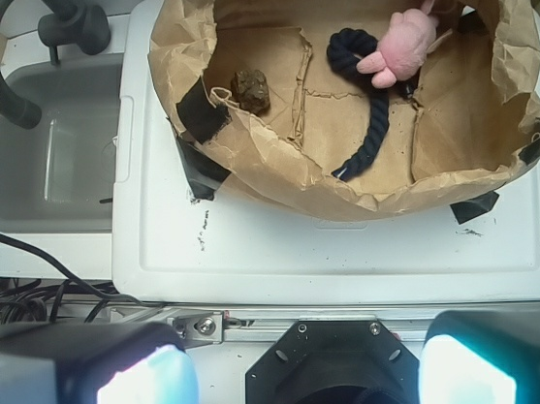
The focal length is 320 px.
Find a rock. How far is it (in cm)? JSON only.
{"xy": [248, 83], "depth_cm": 26.5}
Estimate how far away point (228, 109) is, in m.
0.161
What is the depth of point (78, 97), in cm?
35.2
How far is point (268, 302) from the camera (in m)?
0.280
